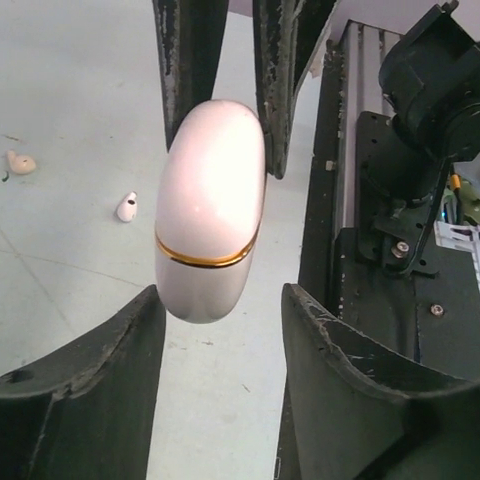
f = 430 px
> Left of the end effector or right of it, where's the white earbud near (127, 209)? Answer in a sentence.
Relative to the gripper, the white earbud near (127, 209) is on the left.
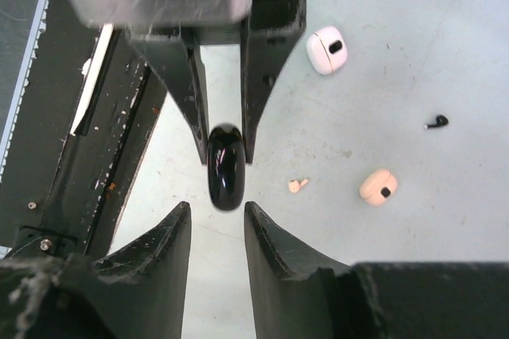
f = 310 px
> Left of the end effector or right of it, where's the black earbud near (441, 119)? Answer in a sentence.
Relative to the gripper, the black earbud near (441, 119) is on the right.
